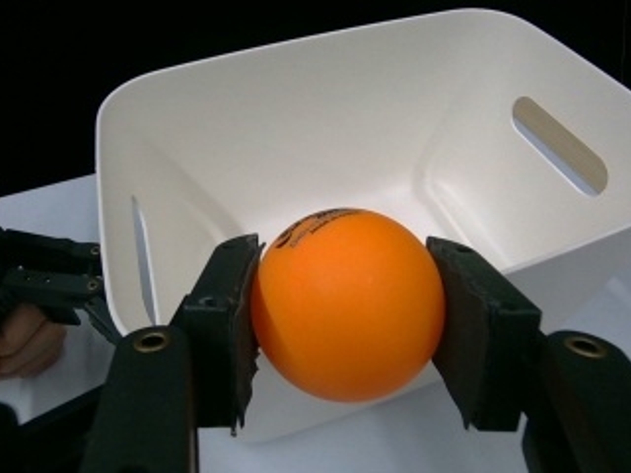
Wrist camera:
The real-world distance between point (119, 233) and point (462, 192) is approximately 27 cm.
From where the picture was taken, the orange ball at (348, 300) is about 7 cm away.
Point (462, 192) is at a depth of 36 cm.
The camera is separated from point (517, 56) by 28 cm.
